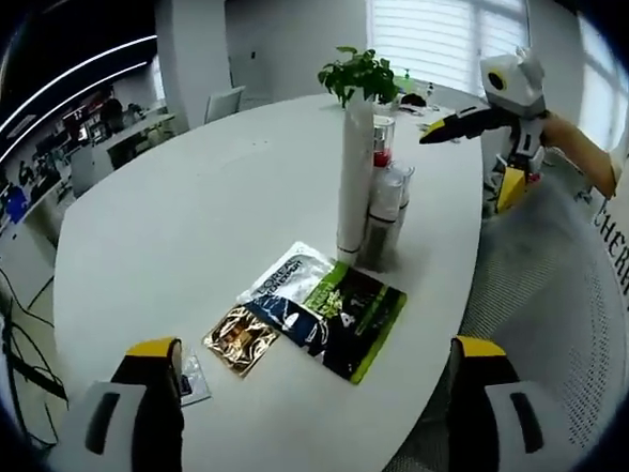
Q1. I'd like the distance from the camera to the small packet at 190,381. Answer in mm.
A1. 168 mm

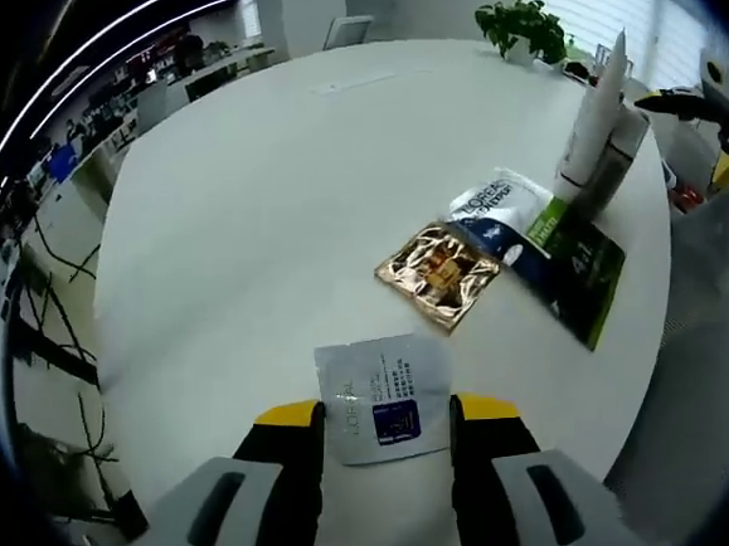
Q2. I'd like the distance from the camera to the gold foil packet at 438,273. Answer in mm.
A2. 168 mm

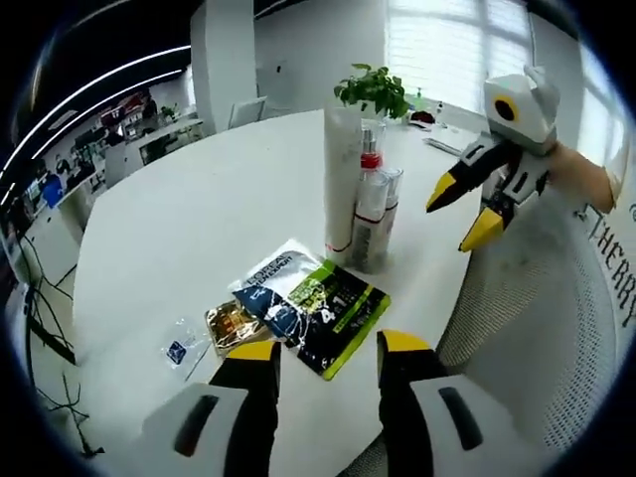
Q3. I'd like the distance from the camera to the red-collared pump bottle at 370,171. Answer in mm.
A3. 204 mm

